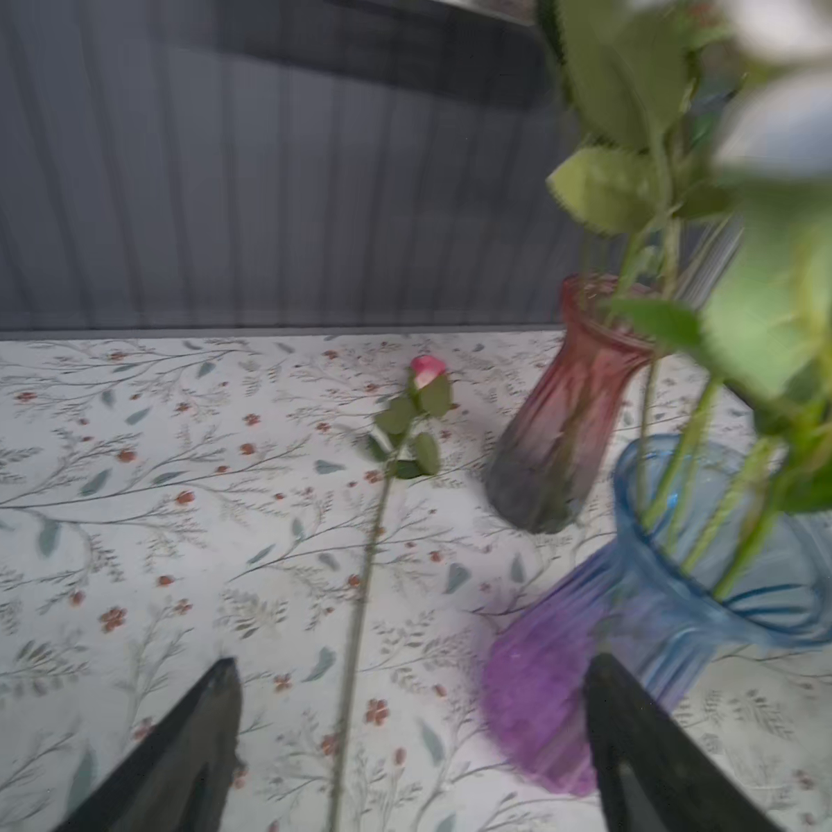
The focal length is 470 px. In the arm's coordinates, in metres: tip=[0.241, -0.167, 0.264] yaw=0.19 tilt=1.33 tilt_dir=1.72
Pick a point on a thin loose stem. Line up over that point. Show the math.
Thin loose stem: at (376, 525)
Spot straight below the gripper: below the picture
Error right in the picture ≈ 0.019 m
Error up in the picture ≈ 0.226 m
Picture right, in the arm's axes = (cos(yaw), sin(yaw)) = (cos(0.19), sin(0.19)) = (0.982, 0.189)
Picture up, in the arm's axes = (-sin(yaw), cos(yaw)) = (-0.189, 0.982)
Move = error right * picture right + error up * picture up = 0.019 * (0.982, 0.189) + 0.226 * (-0.189, 0.982) = (-0.024, 0.226) m
New position = tip + move = (0.241, -0.167) + (-0.024, 0.226) = (0.217, 0.059) m
Length of the move = sqrt((-0.024)^2 + 0.226^2) = 0.227 m
Lined up before the move (within 0.02 m)? 0.227 >= 0.02, so no
